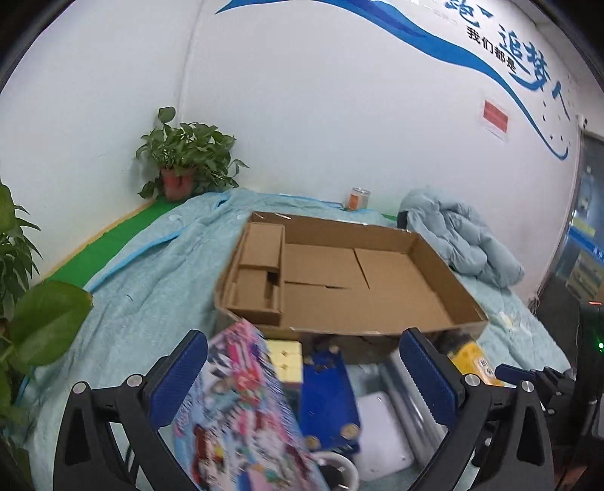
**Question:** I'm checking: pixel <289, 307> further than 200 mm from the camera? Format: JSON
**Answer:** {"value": true}

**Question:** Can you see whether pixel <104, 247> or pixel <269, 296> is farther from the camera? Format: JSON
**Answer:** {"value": "pixel <104, 247>"}

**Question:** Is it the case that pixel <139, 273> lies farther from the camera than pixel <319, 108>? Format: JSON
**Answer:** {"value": false}

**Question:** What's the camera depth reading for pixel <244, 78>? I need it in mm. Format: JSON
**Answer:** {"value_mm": 769}

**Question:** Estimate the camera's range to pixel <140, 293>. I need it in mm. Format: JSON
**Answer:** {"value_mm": 337}

